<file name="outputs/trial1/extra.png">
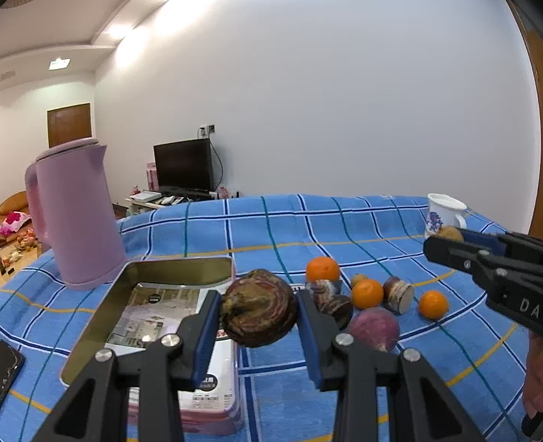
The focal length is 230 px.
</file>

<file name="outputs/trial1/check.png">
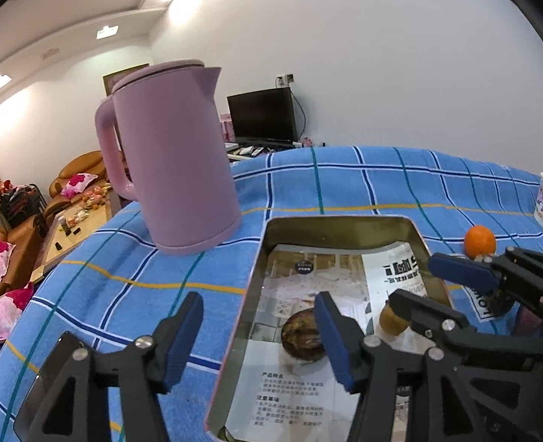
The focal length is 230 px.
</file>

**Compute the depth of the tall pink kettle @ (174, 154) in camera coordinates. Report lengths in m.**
0.22

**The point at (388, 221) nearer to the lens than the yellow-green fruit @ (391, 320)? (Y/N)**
N.

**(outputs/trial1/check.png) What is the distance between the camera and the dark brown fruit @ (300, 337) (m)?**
0.14

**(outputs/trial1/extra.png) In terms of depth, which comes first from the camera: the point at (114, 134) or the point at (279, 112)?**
point at (279, 112)

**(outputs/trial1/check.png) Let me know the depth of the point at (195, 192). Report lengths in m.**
0.25

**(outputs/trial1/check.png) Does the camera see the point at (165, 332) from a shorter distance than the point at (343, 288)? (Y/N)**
Y.

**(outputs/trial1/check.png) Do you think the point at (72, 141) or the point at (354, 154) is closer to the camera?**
point at (354, 154)

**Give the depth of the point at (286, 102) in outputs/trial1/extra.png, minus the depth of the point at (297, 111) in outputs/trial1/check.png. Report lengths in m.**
-0.27

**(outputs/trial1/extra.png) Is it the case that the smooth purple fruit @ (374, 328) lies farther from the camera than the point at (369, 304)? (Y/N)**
N.

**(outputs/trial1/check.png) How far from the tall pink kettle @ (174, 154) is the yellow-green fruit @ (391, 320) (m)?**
0.25

